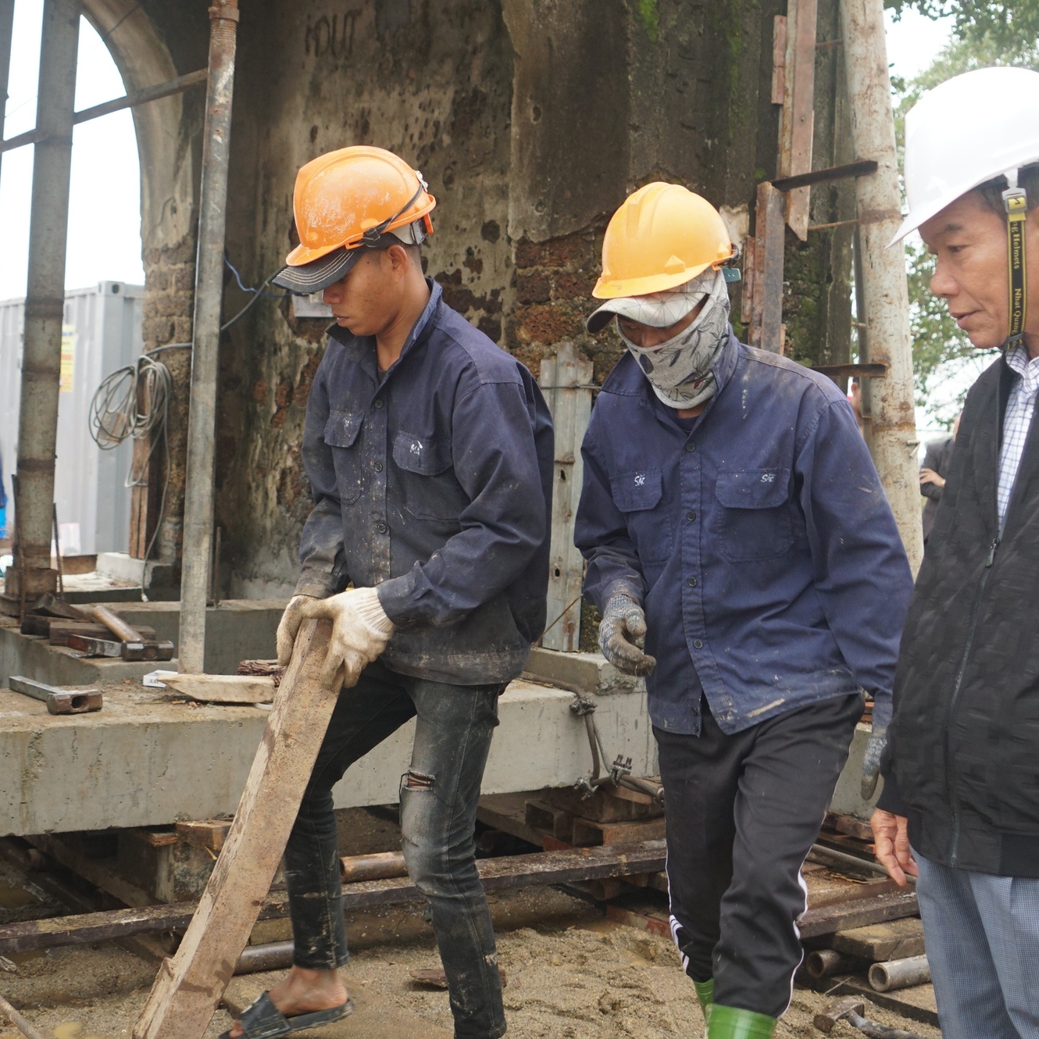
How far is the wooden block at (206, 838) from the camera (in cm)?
432.8
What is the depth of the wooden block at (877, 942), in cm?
423.4
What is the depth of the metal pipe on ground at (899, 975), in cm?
402.7
